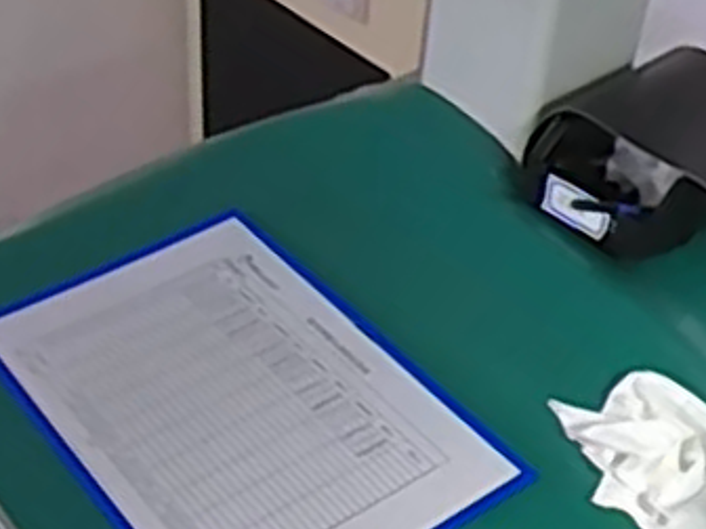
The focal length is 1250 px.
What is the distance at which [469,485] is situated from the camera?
2.391ft

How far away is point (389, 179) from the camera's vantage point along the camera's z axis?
0.93m

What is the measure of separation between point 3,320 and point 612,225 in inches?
16.25

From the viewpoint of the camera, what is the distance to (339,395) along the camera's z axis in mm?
776

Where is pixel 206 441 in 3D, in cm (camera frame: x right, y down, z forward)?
(-8.7, 10.6, 73.9)

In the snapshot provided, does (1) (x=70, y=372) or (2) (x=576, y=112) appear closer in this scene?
(1) (x=70, y=372)

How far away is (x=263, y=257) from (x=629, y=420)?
10.53 inches

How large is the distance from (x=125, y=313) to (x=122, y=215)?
3.36 inches

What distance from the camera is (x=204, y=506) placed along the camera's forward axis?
2.309 ft

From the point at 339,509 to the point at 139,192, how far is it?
12.07 inches

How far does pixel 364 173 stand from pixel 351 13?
493mm

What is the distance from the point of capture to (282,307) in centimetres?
82.7

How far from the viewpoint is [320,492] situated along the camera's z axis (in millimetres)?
714

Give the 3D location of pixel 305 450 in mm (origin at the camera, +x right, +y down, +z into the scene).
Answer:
(-28, 110, 738)

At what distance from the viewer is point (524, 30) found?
88.7 centimetres

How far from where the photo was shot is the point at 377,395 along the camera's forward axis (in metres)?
0.78

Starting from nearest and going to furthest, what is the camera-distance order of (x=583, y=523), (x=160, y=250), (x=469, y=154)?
(x=583, y=523), (x=160, y=250), (x=469, y=154)

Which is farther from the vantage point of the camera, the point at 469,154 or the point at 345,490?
the point at 469,154

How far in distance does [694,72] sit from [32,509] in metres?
0.57

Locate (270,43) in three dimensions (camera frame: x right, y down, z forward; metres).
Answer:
(-0.110, -0.292, 1.657)

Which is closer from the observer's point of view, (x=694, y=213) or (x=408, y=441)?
(x=408, y=441)

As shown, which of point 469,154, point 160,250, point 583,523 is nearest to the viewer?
point 583,523

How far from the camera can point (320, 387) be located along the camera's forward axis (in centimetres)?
77.9
